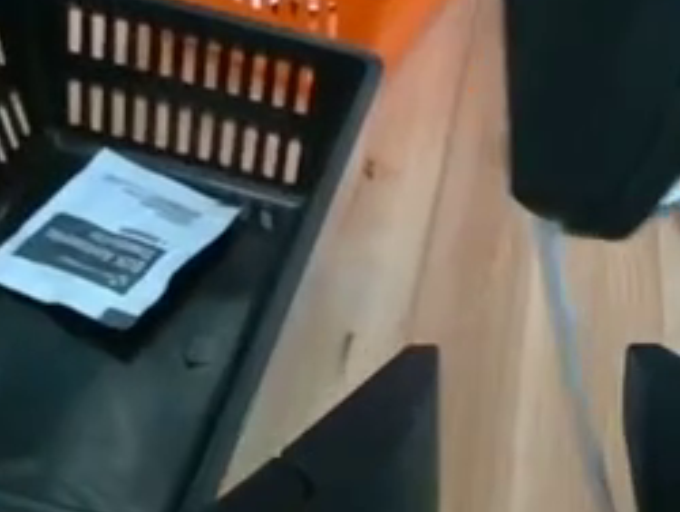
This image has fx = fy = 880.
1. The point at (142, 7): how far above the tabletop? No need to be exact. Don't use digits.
Fifty-three millimetres.
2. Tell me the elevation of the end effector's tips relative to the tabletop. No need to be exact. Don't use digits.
One hundred eleven millimetres.
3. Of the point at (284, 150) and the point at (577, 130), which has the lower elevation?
The point at (284, 150).
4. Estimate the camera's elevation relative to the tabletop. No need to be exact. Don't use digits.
One hundred ninety-eight millimetres.
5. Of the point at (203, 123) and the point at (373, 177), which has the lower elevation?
The point at (373, 177).
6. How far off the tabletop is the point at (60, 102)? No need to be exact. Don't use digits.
Eighteen millimetres.
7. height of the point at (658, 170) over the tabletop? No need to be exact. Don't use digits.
One hundred forty-three millimetres.
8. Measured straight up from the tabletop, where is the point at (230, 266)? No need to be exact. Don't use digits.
Zero millimetres.
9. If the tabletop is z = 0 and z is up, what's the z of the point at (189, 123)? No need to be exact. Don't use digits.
Twenty millimetres.
